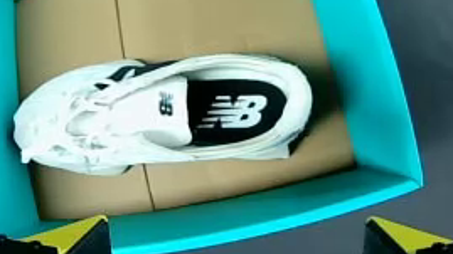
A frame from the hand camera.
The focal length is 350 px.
**Question:** Suppose the image is cut in two down the middle and only the right piece is saved. Is the tongue in the saved piece?
[A] yes
[B] no
**Answer:** [B]

**Question:** Pulling the tongue toward the side edge of the photo it's farthest from: left or right?
[A] left
[B] right
**Answer:** [B]

**Question:** Suppose each object is pasted where the other one was. Is the white shoe now to the right or left of the white logo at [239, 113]?
[A] left
[B] right
**Answer:** [B]

**Question:** To keep the white shoe in view, which half of the photo should you cover, the right or left?
[A] right
[B] left
**Answer:** [A]

